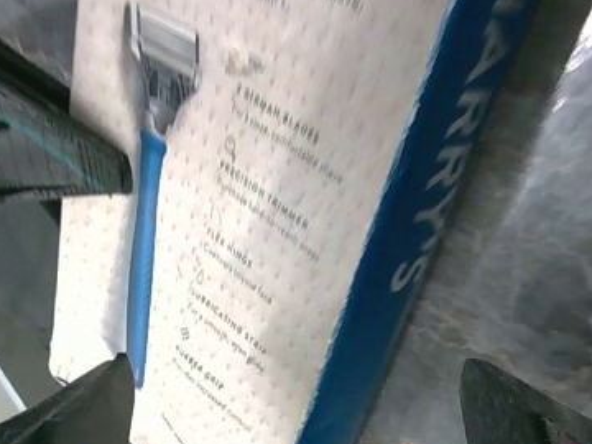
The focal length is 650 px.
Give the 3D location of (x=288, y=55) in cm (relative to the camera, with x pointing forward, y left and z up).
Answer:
(14.3, 0.2, 3.6)

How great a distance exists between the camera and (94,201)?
204mm

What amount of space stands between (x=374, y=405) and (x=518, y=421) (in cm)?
8.2

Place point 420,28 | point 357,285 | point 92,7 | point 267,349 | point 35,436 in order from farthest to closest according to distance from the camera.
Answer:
point 92,7 → point 267,349 → point 357,285 → point 420,28 → point 35,436

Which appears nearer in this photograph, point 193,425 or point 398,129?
point 398,129

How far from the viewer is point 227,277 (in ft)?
0.56

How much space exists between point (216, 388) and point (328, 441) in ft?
0.12

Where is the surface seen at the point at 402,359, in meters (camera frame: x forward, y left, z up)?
(0.176, -0.030, -0.038)

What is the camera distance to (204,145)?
170 mm

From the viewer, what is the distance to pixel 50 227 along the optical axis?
0.28m

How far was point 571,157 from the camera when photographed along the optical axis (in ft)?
0.45

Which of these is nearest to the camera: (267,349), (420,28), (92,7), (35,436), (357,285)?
(35,436)

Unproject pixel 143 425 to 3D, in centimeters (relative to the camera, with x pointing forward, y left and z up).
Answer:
(20.9, 5.1, -6.8)

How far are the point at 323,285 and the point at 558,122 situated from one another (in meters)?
0.06

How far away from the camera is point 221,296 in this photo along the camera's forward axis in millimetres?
174

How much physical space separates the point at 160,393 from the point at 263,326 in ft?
0.19

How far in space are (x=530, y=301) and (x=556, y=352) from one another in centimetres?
1.3

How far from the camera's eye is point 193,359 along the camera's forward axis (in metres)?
0.19

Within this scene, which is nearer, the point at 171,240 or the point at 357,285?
the point at 357,285

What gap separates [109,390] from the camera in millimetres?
129

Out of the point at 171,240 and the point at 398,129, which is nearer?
the point at 398,129

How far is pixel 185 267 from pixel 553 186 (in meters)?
0.10

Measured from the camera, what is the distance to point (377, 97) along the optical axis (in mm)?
129
